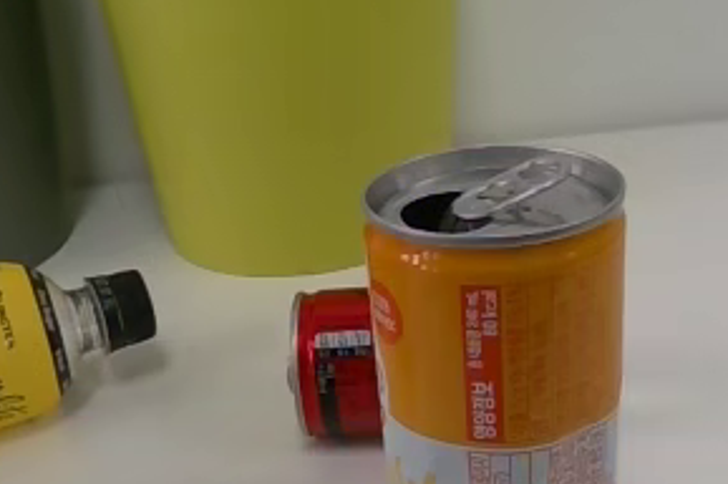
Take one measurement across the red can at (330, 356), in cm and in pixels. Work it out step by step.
Actual size ≈ 5.3 cm
Edge pixels: (324, 290), (339, 441)
Size in the image = √((339 - 324)² + (441 - 290)²) = 152 px
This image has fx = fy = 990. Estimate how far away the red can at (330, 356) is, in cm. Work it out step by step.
Distance from the camera = focal length × actual size / size in the image = 990 × 5.3 / 152 = 34.5 cm
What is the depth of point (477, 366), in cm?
18.8
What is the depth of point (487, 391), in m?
0.190
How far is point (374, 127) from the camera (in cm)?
46.6
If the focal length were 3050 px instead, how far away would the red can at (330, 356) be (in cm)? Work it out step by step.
Distance from the camera = focal length × actual size / size in the image = 3050 × 5.3 / 152 = 106.3 cm
